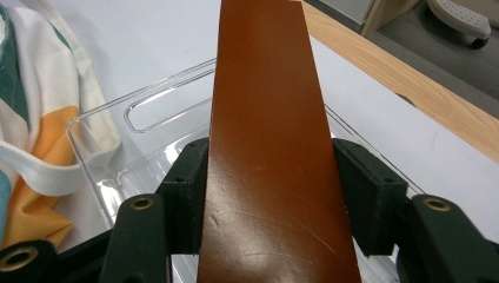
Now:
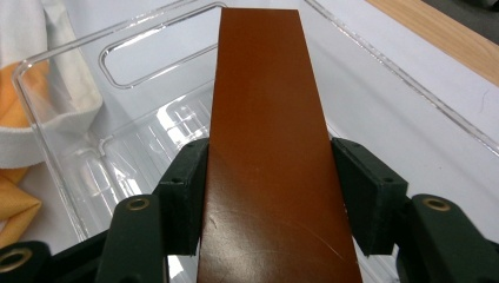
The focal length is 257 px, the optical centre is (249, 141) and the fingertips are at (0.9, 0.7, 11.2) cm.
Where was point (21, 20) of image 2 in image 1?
[60, 77]
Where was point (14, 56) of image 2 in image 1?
[54, 105]
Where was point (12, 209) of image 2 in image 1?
[52, 228]
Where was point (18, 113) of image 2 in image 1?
[58, 153]
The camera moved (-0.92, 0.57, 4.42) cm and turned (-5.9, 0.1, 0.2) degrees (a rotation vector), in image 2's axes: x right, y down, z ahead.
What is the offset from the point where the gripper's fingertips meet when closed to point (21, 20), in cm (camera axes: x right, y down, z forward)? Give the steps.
In image 1: (60, 77)
Lens distortion: small
With the camera's turn undone = (60, 77) rotated by (5.9, -0.1, -0.2) degrees = (53, 49)
Disparity in x = 53 − 21 = 32 px
Pixels from centre = 53 − 249 = -196 px
Depth = (focal length × move right − pixels from centre × move ahead) / disparity = (257 × (-0.92) − (-196) × 4.42) / 32 = (-236.44 − (-866.32)) / 32 = 629.88 / 32 = 19.7 cm
Right of the camera = (x − centre x) × depth / focal length = (21 − 249) × 19.7 / 257 = -17.5 cm
Down from the camera = (y − centre y) × depth / focal length = (20 − 141) × 19.7 / 257 = -9.3 cm
Offset = (right, down, depth) − fingertips = (-17.5, -9.3, 19.7) − (0.9, 0.7, 11.2) = (-18.4, -10.0, 8.5) cm
Would the fingertips close on that exact spot? no
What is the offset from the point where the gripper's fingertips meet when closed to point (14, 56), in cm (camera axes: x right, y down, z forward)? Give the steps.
In image 1: (54, 105)
Lens distortion: small
With the camera's turn undone = (54, 105) rotated by (5.9, -0.1, -0.2) degrees = (49, 78)
Disparity in x = 49 − 14 = 35 px
Pixels from centre = 49 − 249 = -200 px
Depth = (focal length × move right − pixels from centre × move ahead) / disparity = (257 × (-0.92) − (-200) × 4.42) / 35 = (-236.44 − (-884)) / 35 = 647.56 / 35 = 18.5 cm
Right of the camera = (x − centre x) × depth / focal length = (14 − 249) × 18.5 / 257 = -16.9 cm
Down from the camera = (y − centre y) × depth / focal length = (56 − 141) × 18.5 / 257 = -6.1 cm
Offset = (right, down, depth) − fingertips = (-16.9, -6.1, 18.5) − (0.9, 0.7, 11.2) = (-17.8, -6.8, 7.3) cm
Would the fingertips close on that exact spot? no
